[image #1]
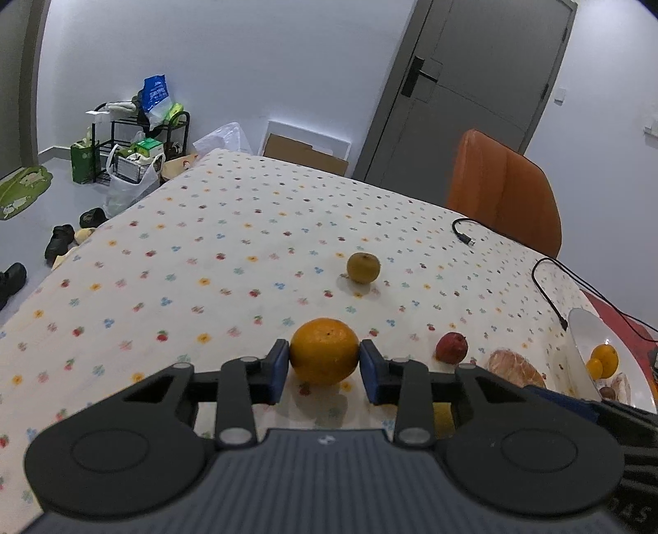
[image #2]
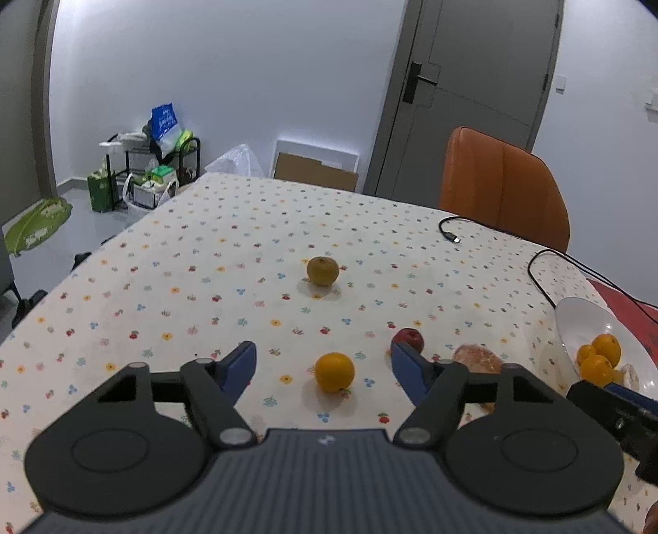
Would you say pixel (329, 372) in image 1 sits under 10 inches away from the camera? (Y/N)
Y
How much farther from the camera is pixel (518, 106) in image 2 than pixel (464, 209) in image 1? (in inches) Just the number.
29.0
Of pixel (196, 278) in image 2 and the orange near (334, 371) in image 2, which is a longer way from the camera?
pixel (196, 278) in image 2
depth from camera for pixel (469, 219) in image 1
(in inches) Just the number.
18.8
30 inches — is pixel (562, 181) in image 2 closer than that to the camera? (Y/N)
N
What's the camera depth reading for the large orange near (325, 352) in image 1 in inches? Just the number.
5.4
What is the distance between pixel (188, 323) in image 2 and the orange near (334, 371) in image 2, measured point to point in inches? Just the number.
4.4
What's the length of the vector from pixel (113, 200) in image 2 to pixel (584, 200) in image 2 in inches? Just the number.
104.4
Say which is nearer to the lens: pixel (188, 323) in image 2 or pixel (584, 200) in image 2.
pixel (188, 323) in image 2
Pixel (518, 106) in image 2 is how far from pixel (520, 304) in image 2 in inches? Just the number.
62.6
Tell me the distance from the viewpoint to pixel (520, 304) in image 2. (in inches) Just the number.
12.1
